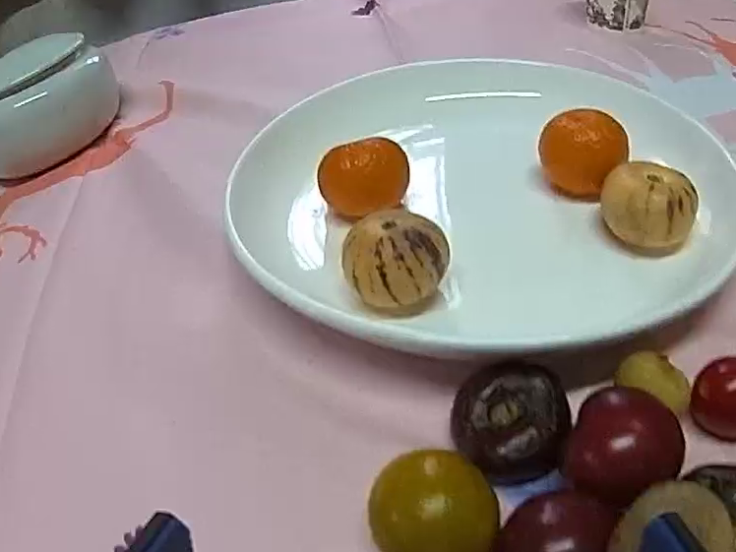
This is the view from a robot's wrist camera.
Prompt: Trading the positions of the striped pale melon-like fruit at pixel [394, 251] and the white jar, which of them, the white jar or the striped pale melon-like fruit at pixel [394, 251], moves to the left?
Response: the striped pale melon-like fruit

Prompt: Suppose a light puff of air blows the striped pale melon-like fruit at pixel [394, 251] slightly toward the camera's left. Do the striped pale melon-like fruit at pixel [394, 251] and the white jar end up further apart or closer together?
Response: closer together

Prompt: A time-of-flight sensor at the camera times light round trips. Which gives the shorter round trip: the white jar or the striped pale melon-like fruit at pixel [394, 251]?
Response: the striped pale melon-like fruit

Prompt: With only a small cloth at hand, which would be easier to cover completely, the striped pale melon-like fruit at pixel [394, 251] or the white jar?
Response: the striped pale melon-like fruit

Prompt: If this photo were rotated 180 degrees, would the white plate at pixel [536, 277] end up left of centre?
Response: yes

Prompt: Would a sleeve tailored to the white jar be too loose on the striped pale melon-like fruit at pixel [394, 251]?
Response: yes

